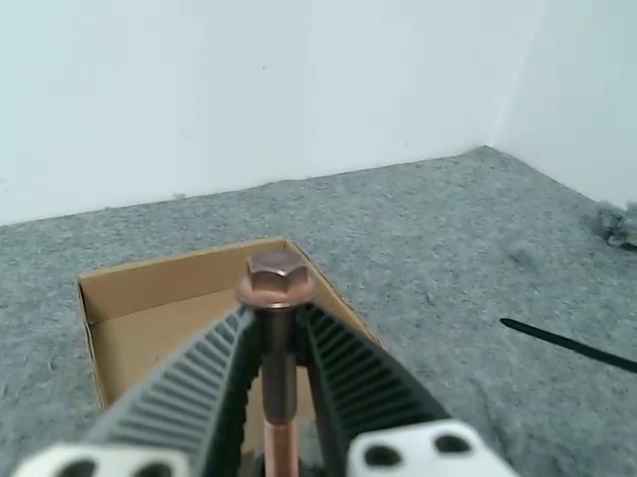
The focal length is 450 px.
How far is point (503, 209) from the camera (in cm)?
53.8
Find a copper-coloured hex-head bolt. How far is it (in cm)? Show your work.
Pixel: (276, 283)
Edges: (272, 251), (275, 308)
Span in the image = sqrt((275 - 272)^2 + (308 - 251)^2) = 57 px
Real span: about 1.5 cm
Distance = focal length * real span / span in the image = 450 * 1.5 / 57 = 11.8 cm
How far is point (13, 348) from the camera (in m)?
0.304
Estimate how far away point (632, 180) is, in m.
0.586
